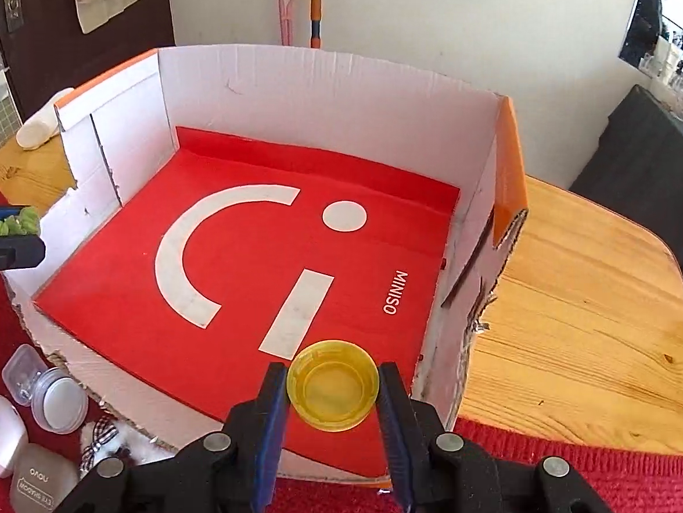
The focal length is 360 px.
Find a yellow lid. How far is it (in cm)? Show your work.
Pixel: (333, 391)
Edge pixels: (332, 339), (332, 432)
Size in the image = 432 − 339 = 93 px
Real size ≈ 3.1 cm
Depth = focal length × real size / size in the image = 360 × 3.1 / 93 = 12.0 cm
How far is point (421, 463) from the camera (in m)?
0.073
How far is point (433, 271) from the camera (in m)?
0.212
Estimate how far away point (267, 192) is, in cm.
25.1
